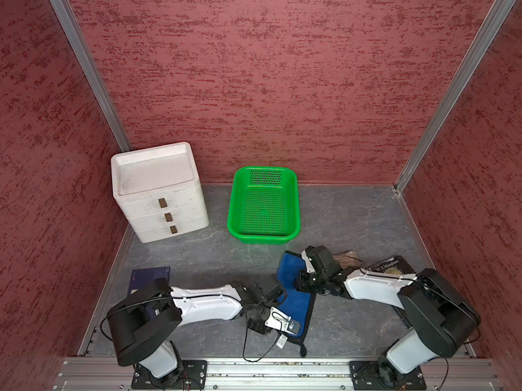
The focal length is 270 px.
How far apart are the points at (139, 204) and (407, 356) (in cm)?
84.4
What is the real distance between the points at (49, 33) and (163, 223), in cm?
62.1
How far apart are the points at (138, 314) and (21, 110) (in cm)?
56.0
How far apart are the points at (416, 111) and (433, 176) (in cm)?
25.8
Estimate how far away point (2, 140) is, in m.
0.583
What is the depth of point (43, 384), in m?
0.705
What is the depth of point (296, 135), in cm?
105.9
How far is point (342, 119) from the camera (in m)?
1.014
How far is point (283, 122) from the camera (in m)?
1.016
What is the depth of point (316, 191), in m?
1.216
